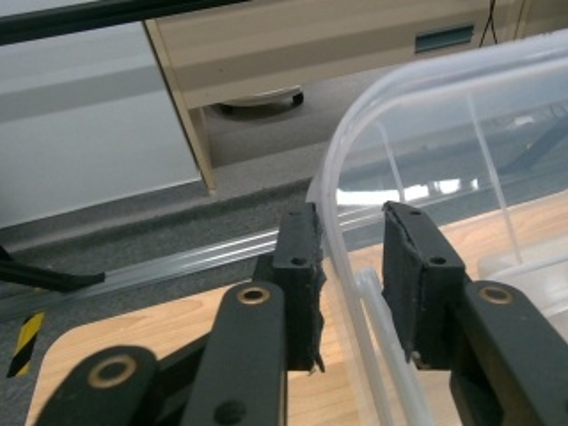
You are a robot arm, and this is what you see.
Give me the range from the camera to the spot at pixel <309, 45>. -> Approx. 1.17 metres
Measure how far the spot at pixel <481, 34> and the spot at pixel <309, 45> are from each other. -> Approx. 0.60 metres
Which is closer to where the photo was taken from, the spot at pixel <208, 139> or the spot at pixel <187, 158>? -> The spot at pixel <187, 158>
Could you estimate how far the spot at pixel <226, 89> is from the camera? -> Approx. 1.21 metres
